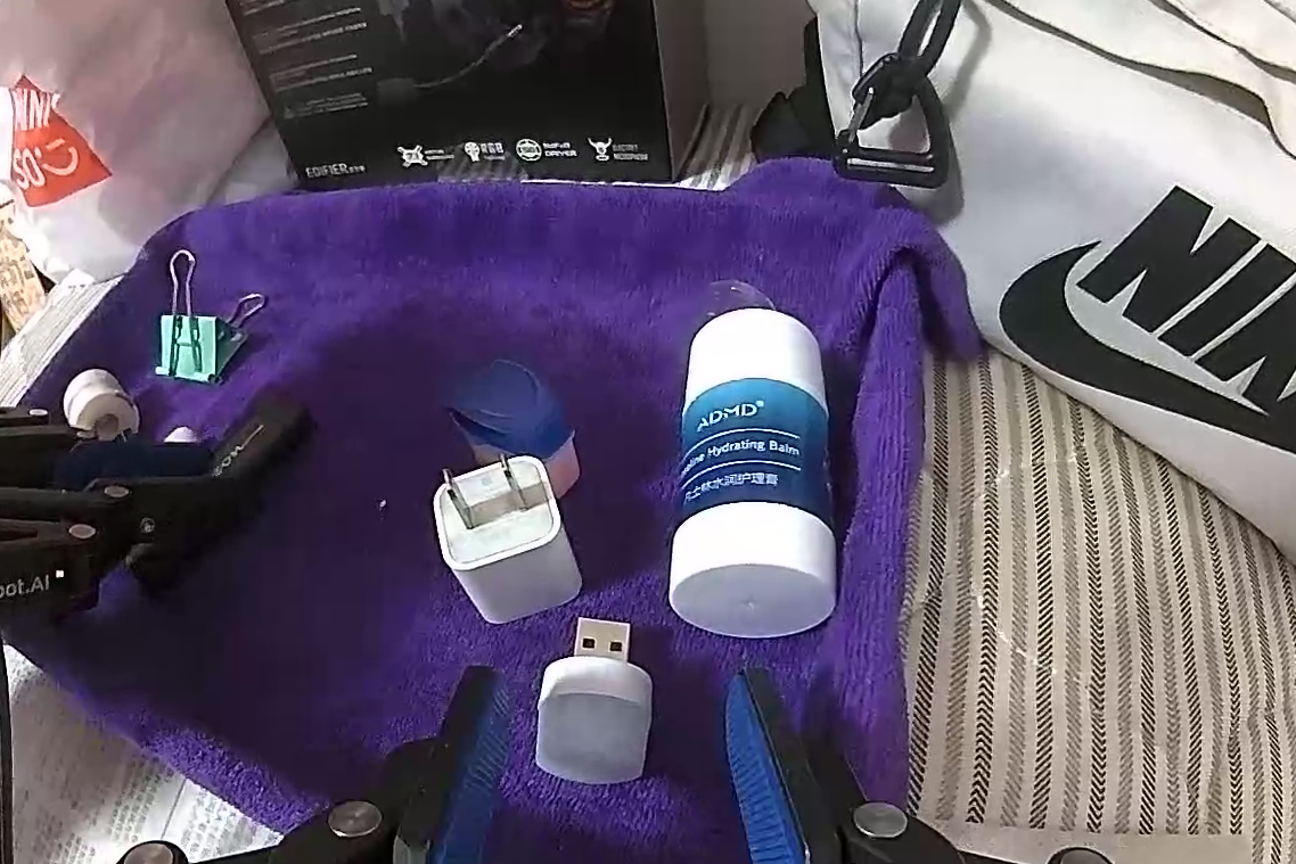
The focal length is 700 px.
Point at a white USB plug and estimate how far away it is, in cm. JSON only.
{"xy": [592, 714], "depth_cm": 13.3}
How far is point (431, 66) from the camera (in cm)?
25.7
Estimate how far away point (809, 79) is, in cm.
27.8
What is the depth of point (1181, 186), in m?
0.110
